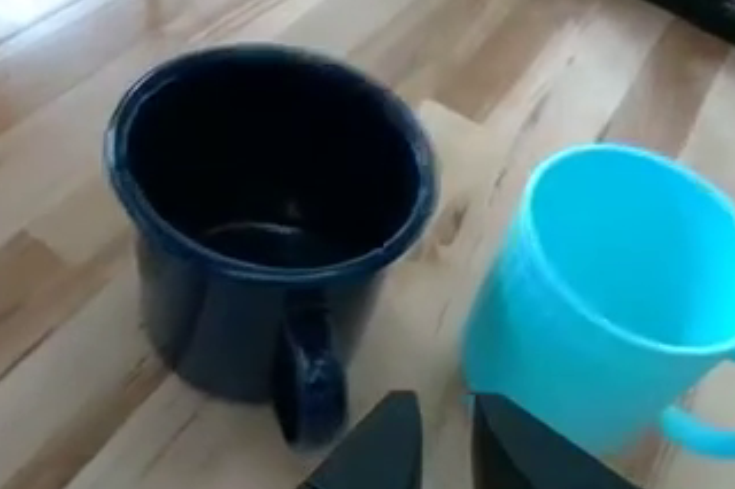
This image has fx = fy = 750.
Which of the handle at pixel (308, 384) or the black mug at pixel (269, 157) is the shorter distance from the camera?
the handle

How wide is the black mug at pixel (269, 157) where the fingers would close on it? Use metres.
0.088 m

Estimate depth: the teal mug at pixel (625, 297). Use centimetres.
29.9 cm

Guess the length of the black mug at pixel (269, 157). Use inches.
4.9 in

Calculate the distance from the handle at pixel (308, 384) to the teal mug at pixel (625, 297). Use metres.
0.148 m

